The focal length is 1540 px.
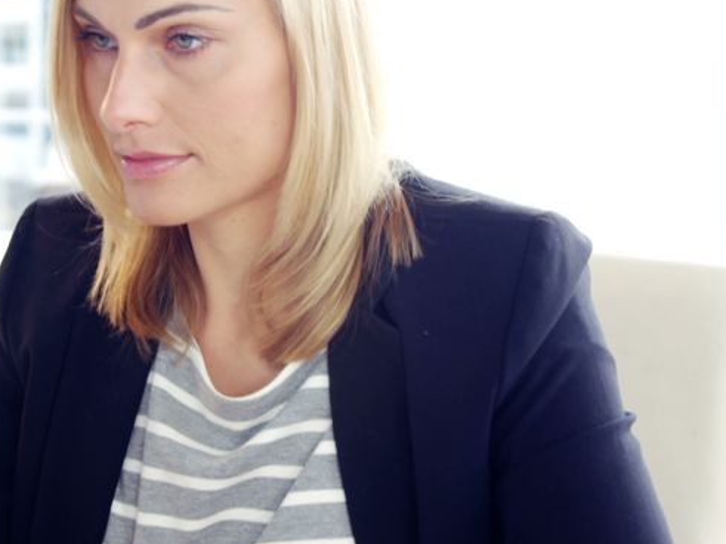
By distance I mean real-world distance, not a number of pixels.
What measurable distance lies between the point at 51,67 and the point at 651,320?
1.88 feet

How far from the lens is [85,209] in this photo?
1445 millimetres

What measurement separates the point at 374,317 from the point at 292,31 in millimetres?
237

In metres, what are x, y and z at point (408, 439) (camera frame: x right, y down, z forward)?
(0.04, 0.13, 1.20)

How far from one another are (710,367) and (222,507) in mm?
447

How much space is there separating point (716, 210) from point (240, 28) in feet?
10.2

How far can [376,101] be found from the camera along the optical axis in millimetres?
1318

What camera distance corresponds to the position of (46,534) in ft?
4.12

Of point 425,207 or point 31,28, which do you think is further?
point 31,28

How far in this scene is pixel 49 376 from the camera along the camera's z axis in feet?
4.25

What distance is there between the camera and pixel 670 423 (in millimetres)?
1377

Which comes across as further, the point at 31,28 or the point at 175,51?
the point at 31,28

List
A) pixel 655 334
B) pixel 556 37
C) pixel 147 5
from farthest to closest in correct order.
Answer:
pixel 556 37 > pixel 655 334 > pixel 147 5

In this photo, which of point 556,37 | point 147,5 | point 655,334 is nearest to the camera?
point 147,5

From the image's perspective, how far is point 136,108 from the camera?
1.16 metres

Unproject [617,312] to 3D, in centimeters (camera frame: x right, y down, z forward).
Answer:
(23, 4, 140)

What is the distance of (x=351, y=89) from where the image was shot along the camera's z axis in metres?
1.27

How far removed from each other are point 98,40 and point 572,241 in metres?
0.42

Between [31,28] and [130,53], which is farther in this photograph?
[31,28]

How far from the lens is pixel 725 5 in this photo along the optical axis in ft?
13.3

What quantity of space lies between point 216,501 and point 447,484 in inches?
7.5

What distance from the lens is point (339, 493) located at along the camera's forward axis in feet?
3.97

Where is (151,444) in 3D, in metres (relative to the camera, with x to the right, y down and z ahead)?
(-0.18, 0.14, 1.28)
